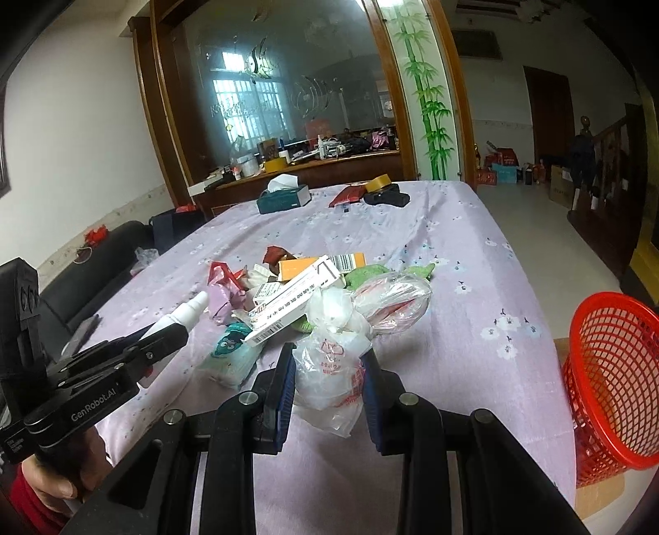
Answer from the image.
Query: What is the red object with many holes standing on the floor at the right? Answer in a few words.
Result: A plastic basket
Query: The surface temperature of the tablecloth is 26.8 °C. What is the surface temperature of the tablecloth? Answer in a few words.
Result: 26.8 °C
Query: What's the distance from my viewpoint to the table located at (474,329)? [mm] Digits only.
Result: 209
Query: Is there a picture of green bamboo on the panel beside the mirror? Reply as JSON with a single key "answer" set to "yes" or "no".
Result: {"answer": "yes"}
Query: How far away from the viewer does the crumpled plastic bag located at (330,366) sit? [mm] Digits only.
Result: 99
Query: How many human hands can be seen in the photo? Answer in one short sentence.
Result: There is one hand visible.
